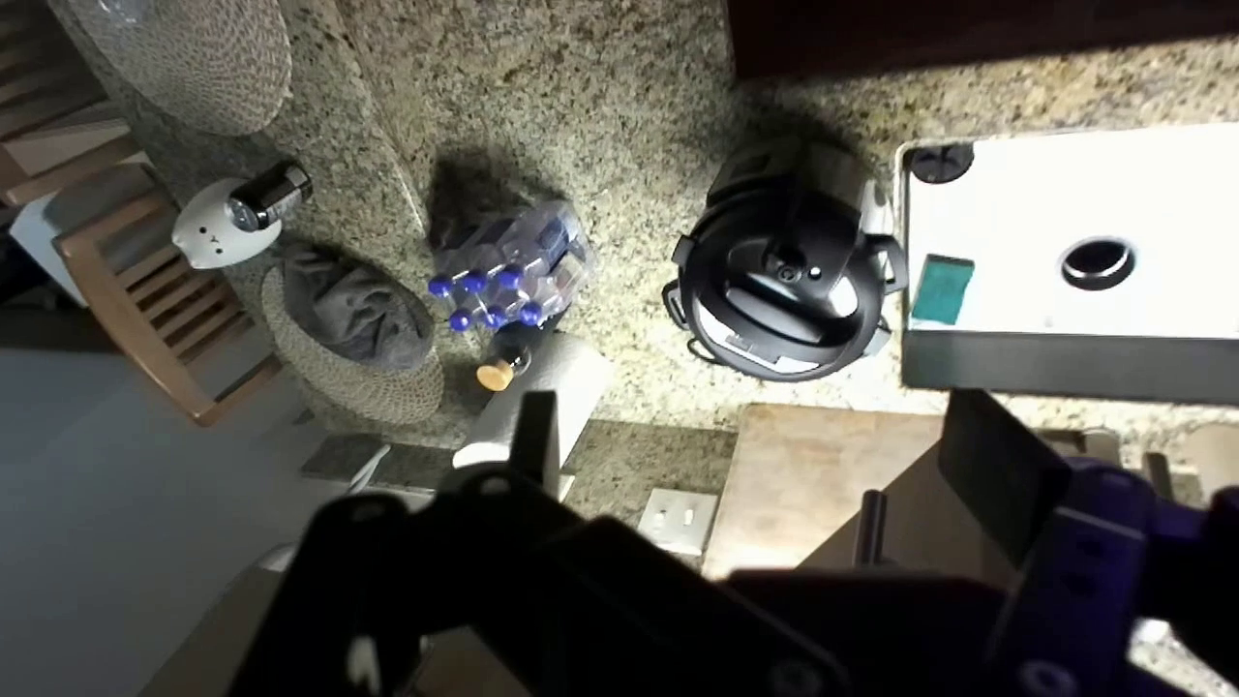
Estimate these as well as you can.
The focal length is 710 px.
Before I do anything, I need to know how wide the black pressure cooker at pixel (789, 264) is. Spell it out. Twenty-two centimetres.
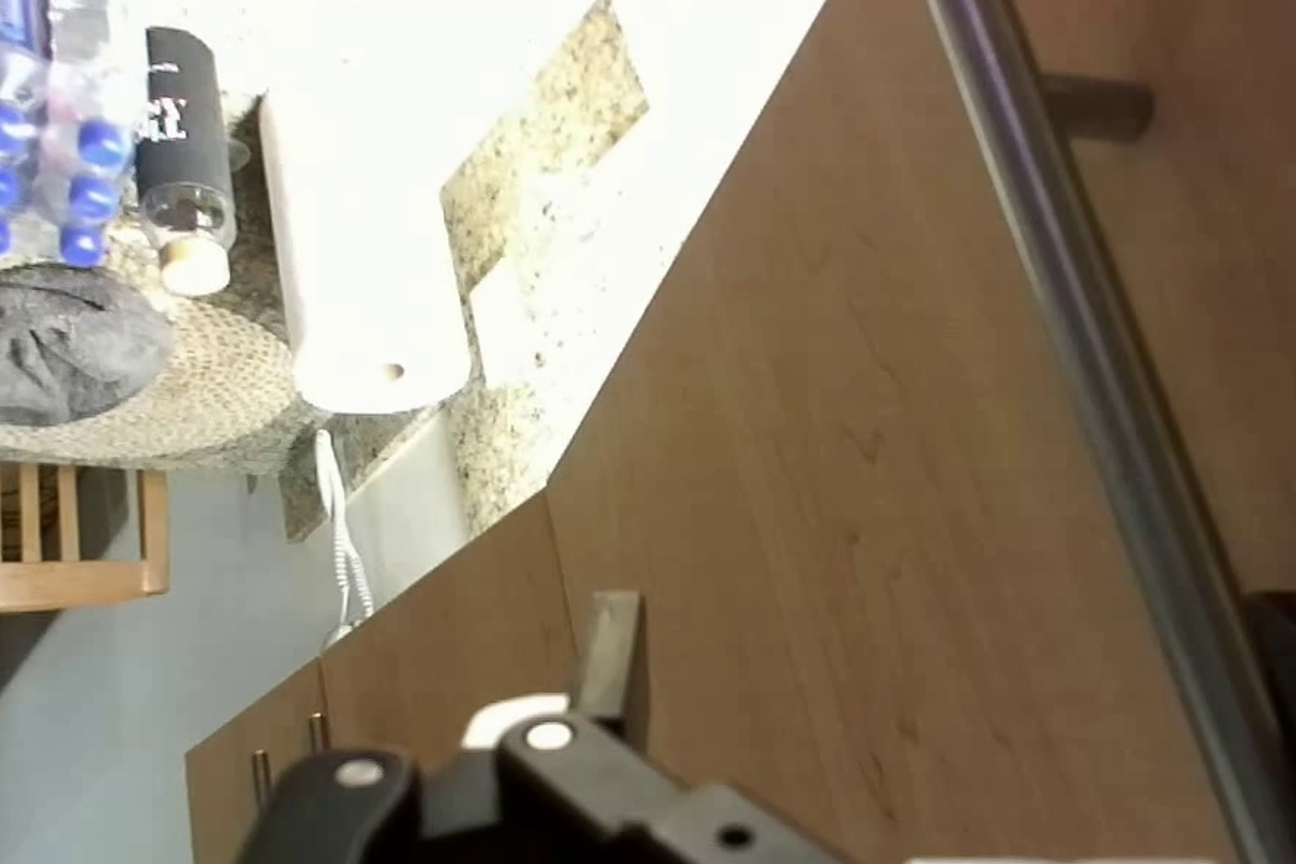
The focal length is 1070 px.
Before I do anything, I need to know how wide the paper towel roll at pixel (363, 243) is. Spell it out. Fifteen centimetres.
